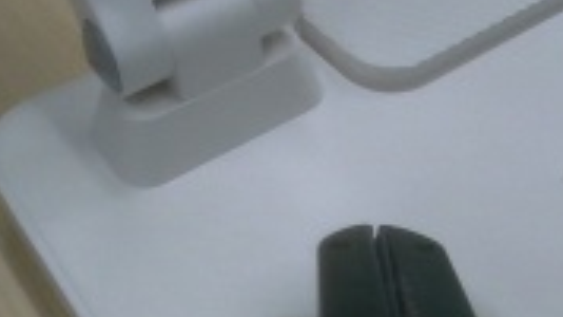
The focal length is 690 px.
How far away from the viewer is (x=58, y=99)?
0.15m

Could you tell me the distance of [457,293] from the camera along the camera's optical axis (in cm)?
8.3

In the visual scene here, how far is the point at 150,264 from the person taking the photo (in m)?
0.12

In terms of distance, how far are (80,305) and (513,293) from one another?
75mm

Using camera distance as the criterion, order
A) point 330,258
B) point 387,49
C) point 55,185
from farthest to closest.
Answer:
point 387,49 → point 55,185 → point 330,258

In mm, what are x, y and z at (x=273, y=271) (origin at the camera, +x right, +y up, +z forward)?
(-1, -20, 121)

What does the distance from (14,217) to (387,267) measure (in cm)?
7.6

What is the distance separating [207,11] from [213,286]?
0.159 feet

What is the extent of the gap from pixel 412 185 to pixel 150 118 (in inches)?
2.02

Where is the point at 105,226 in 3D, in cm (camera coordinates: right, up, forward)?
(-3.2, -1.3, 12.8)

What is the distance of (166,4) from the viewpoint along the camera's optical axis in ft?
0.40

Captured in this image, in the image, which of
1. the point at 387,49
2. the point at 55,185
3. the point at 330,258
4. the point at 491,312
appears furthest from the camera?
the point at 387,49

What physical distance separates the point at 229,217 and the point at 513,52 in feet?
0.26

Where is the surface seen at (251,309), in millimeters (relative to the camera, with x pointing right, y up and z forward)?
(-5, -26, 115)

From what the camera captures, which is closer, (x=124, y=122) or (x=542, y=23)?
(x=124, y=122)

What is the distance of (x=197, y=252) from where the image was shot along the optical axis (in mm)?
124

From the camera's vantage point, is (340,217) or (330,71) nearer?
(340,217)

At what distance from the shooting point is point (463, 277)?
119 millimetres

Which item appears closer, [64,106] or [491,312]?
[491,312]

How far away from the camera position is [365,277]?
8.8 cm

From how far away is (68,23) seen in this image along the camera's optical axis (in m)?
0.20

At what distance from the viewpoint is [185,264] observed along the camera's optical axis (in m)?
0.12

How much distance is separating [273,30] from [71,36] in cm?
8.4
